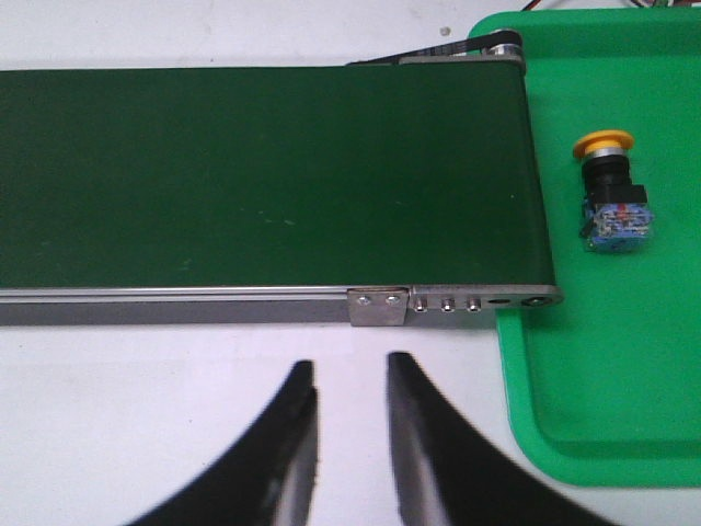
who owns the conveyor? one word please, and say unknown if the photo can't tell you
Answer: unknown
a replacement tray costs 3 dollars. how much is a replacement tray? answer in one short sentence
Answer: a replacement tray costs 3 dollars.
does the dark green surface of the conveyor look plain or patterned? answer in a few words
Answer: plain, no pattern
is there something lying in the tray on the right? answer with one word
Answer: yes
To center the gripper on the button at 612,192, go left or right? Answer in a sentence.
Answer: Aligning the TCP with the button at 612,192 requires a shift to the right.
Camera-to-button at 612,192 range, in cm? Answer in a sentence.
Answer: In camera coordinates, the button at 612,192 has a depth of 34.0 cm.
